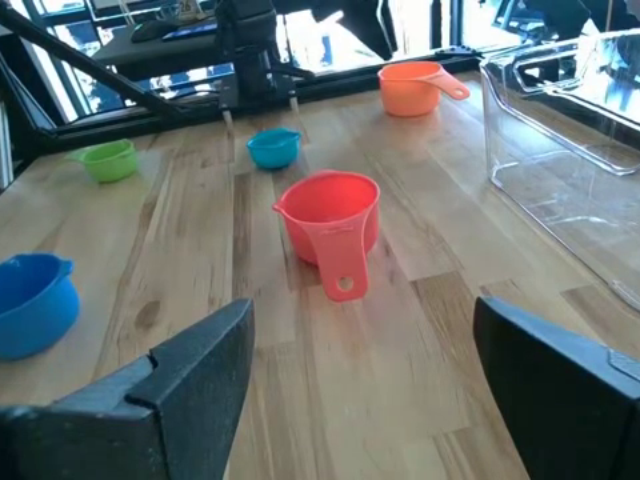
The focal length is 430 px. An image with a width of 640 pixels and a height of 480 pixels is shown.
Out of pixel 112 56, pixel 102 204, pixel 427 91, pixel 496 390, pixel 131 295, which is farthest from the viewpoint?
pixel 112 56

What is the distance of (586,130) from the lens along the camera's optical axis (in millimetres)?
476

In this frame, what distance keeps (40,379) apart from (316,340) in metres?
0.191

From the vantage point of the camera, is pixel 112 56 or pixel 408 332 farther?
pixel 112 56

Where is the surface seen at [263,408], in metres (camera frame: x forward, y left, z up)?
(0.250, 0.033, -0.098)

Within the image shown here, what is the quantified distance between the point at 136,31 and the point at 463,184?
3.425 ft

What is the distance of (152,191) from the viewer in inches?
20.28

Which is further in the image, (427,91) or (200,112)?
(200,112)

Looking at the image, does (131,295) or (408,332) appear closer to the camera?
(408,332)

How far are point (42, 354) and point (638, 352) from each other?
0.391 meters

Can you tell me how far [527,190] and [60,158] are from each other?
25.75 inches

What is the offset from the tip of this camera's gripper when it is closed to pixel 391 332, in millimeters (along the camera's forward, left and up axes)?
(172, -34, -42)

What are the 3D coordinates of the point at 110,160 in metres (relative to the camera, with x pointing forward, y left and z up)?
(0.536, 0.259, 0.098)

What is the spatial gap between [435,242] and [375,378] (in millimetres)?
140

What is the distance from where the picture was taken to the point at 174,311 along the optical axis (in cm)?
33.2

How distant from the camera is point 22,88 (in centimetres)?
65.2

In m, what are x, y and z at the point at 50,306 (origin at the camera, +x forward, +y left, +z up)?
(0.306, 0.190, -0.047)

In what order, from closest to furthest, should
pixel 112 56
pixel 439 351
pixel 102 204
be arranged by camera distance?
pixel 439 351, pixel 102 204, pixel 112 56

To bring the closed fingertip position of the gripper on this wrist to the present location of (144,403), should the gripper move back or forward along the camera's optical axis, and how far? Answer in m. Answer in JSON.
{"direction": "back", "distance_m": 0.051}

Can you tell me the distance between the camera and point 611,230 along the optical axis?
329mm

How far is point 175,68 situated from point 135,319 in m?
0.850

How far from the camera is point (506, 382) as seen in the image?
89mm

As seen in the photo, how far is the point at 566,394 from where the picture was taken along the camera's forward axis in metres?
0.071

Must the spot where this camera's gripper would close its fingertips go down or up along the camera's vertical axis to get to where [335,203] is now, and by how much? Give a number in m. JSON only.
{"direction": "up", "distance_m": 0.051}

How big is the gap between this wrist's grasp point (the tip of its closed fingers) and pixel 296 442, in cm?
15.2

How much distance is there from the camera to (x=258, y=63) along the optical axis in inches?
26.26

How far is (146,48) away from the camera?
1.015 meters
